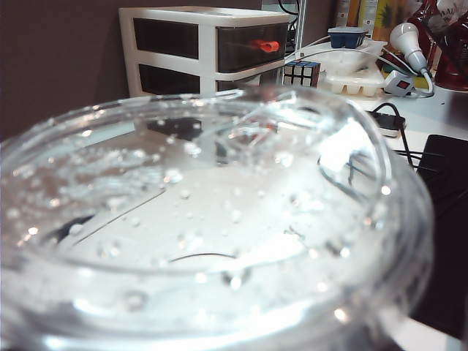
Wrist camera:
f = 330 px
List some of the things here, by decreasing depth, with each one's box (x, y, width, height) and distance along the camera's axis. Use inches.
- white light bulb: [390, 23, 37, 49]; 30.1 in
- blue plastic container: [328, 26, 39, 22]; 26.8 in
- rubik's cube: [283, 61, 37, 26]; 25.0 in
- white plastic drawer unit: [119, 7, 170, 90]; 14.0 in
- black mat: [412, 135, 56, 203]; 8.3 in

